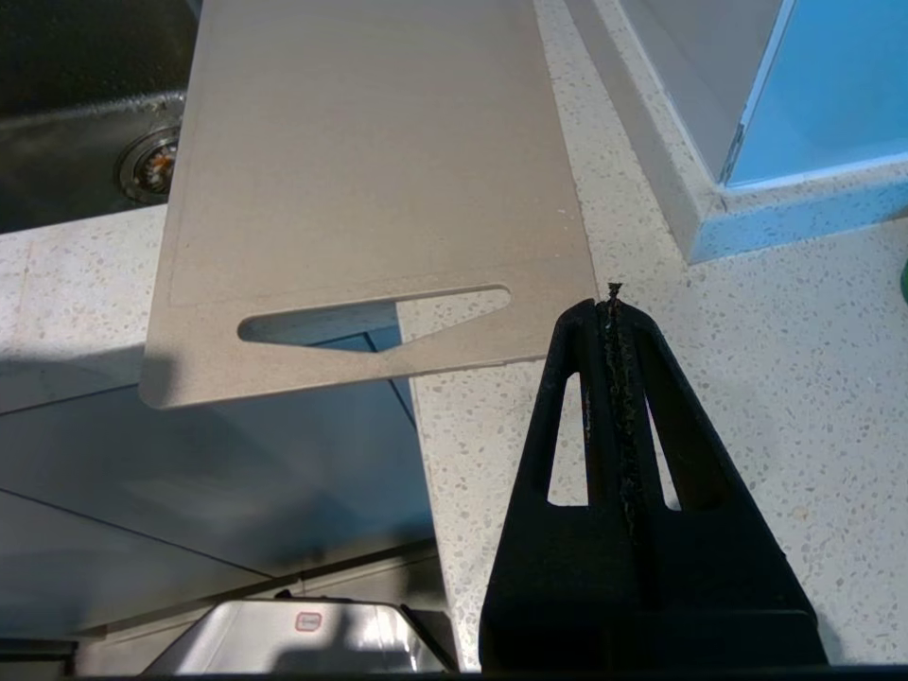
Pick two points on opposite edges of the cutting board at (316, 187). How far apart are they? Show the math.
Physical size ≈ 24.4 cm
Edge pixels: (169, 206), (567, 155)
Size in pixels = sqrt((567 - 169)^2 + (206 - 155)^2) = 401 px
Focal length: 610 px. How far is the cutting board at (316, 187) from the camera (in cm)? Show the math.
Distance from the camera = focal length * physical size / size in pixels = 610 * 24.4 / 401 = 37.1 cm
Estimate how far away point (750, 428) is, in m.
0.300
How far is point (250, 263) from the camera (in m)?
0.351
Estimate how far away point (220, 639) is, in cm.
78.5
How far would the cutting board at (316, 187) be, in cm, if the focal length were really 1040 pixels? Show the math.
Distance from the camera = focal length * physical size / size in pixels = 1040 * 24.4 / 401 = 63.3 cm
